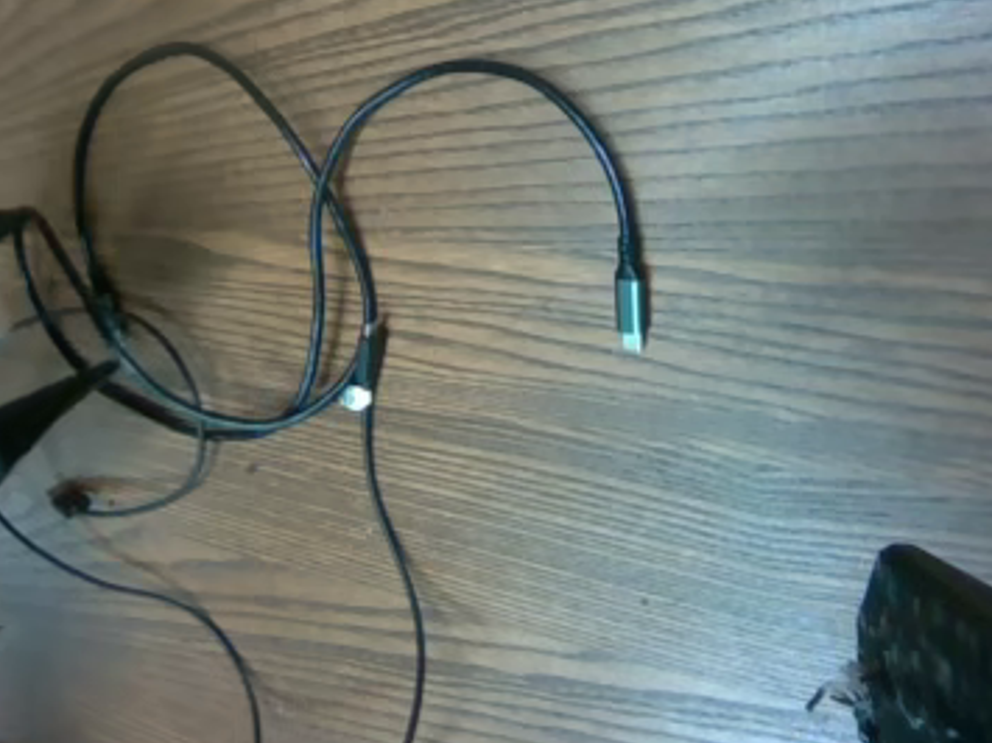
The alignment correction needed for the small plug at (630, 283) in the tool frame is 7.2 centimetres right and 7.3 centimetres down.
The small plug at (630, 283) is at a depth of 32.6 centimetres.
